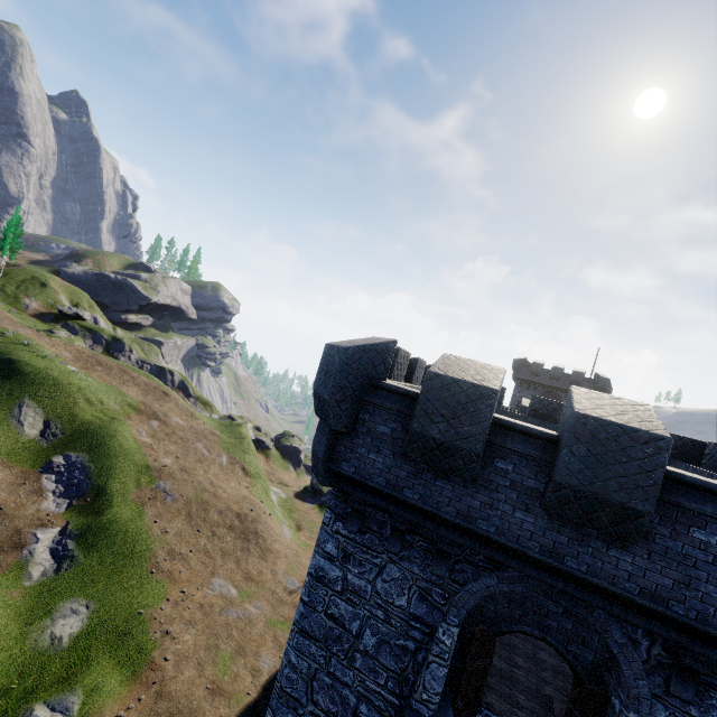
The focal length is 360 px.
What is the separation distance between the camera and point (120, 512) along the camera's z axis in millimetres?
25547

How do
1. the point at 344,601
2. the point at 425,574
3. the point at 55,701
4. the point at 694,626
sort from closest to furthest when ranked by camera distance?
the point at 694,626 < the point at 425,574 < the point at 344,601 < the point at 55,701

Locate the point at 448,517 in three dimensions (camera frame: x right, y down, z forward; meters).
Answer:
(1.75, 3.07, 6.95)

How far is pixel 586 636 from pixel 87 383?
140 ft

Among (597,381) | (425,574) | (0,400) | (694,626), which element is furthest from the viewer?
(597,381)

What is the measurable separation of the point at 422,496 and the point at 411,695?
4066 millimetres

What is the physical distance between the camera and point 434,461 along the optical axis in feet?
22.6

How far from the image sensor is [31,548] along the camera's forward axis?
72.6 feet

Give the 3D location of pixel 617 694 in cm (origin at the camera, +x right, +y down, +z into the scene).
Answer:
(467, 604, 645)

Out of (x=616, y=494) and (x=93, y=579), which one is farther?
(x=93, y=579)

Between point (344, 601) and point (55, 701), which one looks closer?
point (344, 601)

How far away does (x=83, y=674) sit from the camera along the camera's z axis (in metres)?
16.6

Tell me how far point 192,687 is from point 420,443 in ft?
63.0

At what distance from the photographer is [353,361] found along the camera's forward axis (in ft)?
25.4

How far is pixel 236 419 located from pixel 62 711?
34731 millimetres

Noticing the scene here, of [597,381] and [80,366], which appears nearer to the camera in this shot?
[80,366]

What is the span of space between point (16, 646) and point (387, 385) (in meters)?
23.6

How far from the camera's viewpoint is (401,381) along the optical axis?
1120cm

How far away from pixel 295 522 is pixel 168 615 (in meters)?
18.4

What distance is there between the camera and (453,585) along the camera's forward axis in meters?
7.27

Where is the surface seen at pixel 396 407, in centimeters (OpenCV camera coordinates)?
(79, 103, 755)

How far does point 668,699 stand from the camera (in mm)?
5875

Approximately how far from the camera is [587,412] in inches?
235
